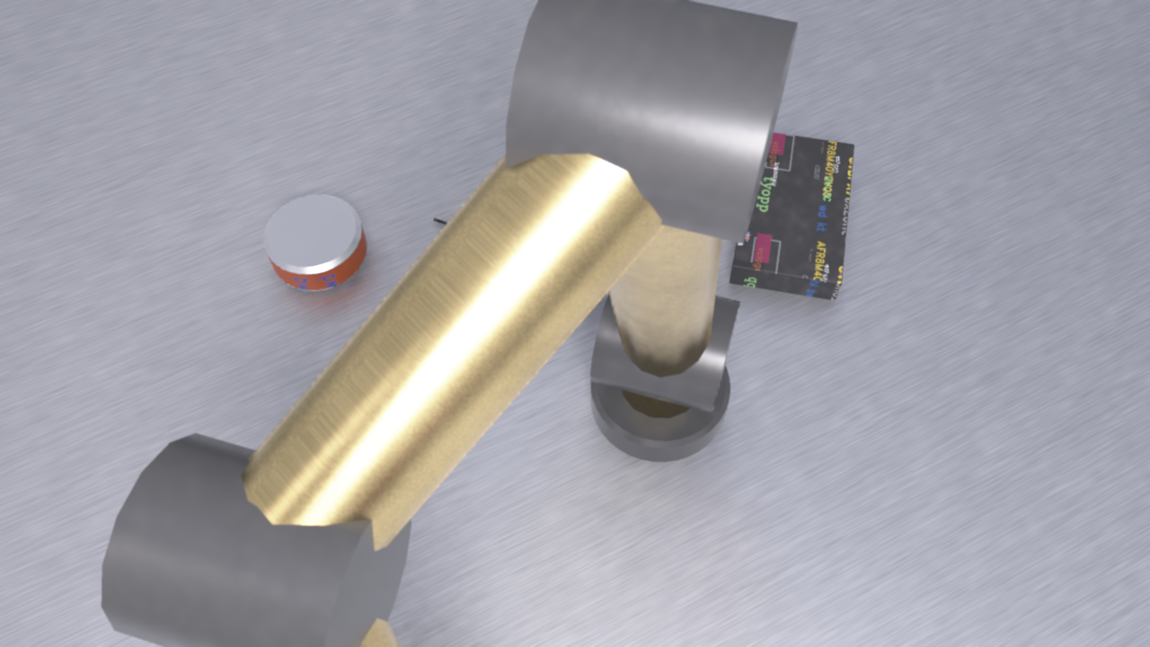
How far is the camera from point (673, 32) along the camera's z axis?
1.216 feet

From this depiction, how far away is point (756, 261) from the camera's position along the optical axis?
2.953 ft

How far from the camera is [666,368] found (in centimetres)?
71.8

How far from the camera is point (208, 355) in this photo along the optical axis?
0.890 m

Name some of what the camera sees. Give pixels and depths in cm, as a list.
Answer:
- box [798, 219]: 92.2 cm

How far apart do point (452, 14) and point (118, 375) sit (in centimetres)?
49.4

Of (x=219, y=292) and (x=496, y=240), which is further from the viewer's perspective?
(x=219, y=292)

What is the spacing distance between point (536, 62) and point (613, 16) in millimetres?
32

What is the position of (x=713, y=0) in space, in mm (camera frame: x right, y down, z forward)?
(145, -338, 1103)

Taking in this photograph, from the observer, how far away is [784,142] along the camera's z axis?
96.7 cm

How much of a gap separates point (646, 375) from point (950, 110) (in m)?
0.481

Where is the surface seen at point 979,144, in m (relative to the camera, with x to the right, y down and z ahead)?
(0.384, -0.170, 1.000)

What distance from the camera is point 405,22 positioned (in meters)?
1.091

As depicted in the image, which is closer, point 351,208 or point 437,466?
point 437,466

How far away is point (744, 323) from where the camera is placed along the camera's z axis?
0.901m

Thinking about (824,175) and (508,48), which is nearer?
(824,175)

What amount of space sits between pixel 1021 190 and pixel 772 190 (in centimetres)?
23.8

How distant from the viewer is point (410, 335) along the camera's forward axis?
39.0 cm
